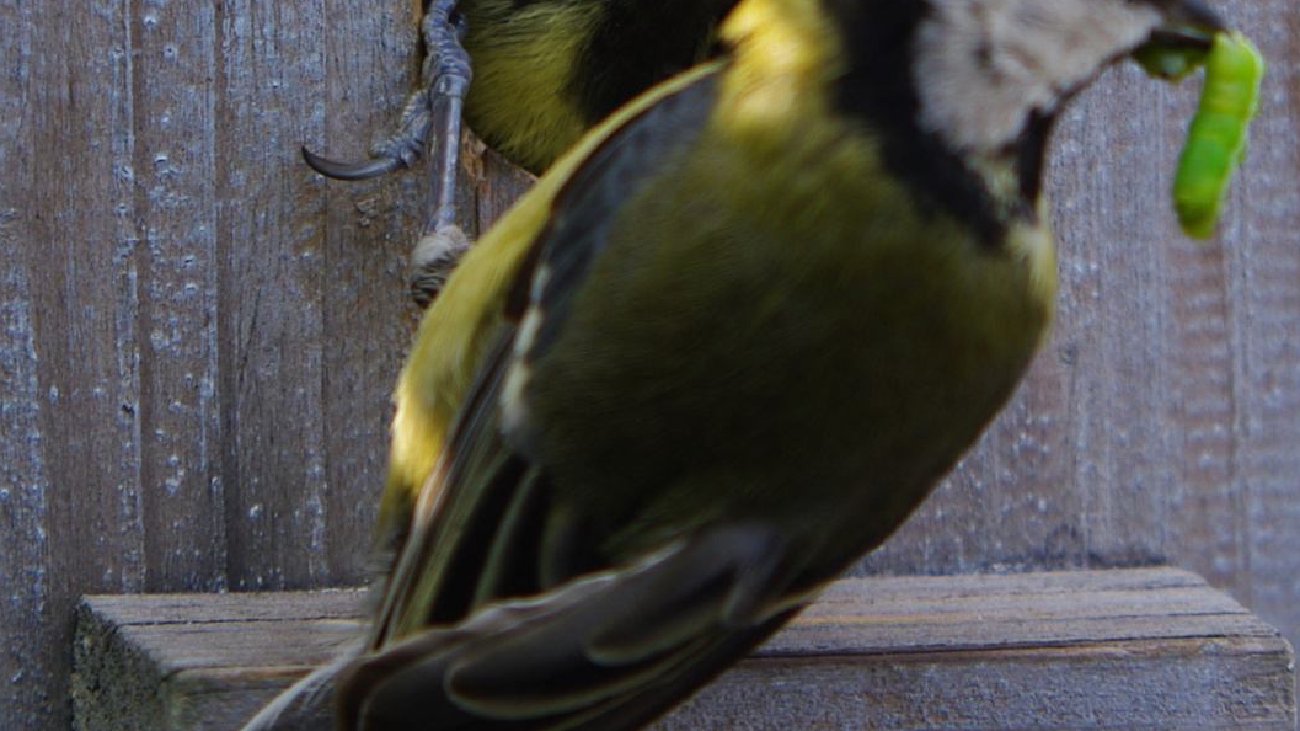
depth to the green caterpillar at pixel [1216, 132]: 0.243 m
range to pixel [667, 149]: 0.256 m
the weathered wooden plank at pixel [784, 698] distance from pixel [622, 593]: 0.026 m
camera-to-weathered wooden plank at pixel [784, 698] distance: 0.258 m
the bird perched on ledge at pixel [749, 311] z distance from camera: 0.245 m
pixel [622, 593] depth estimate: 0.240 m
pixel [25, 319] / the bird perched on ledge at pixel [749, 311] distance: 0.076 m
